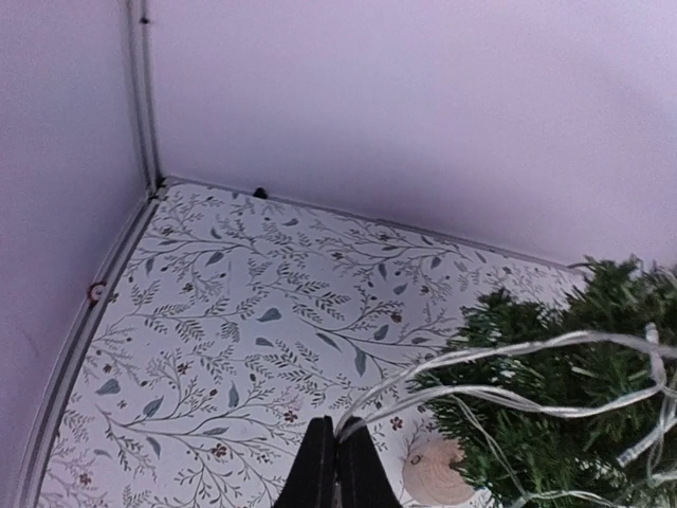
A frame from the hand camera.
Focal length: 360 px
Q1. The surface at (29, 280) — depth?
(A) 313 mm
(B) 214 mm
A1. A

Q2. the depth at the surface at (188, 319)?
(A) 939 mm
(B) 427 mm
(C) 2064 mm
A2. B

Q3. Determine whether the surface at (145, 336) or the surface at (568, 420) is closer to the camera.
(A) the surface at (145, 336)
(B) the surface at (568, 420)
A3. B

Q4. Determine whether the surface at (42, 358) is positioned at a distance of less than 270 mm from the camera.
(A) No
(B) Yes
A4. A

